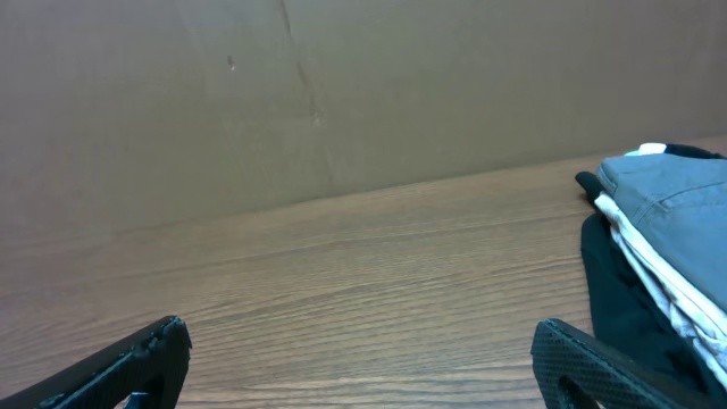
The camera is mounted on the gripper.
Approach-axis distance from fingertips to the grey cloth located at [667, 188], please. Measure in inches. 9.2 in
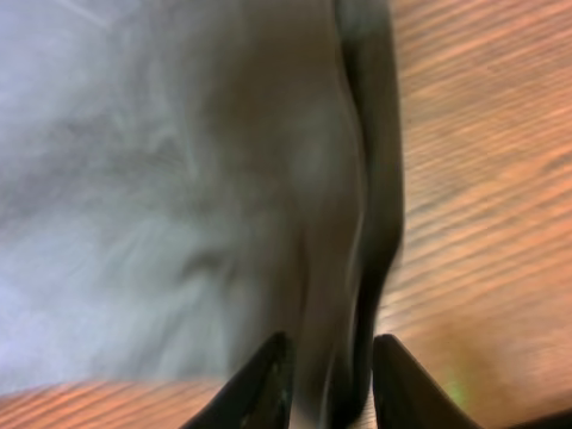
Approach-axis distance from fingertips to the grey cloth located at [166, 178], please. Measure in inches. 3.0 in
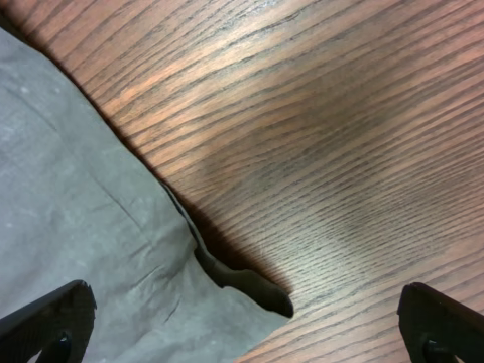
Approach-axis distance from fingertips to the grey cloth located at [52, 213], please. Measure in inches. 4.3 in
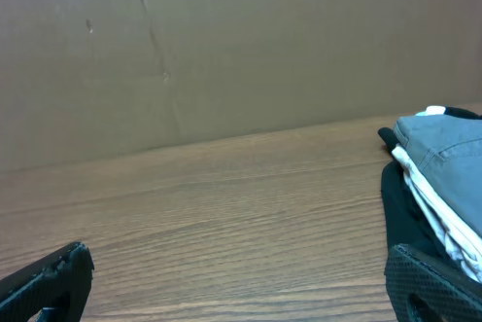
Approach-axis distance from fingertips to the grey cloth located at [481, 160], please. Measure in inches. 8.3 in
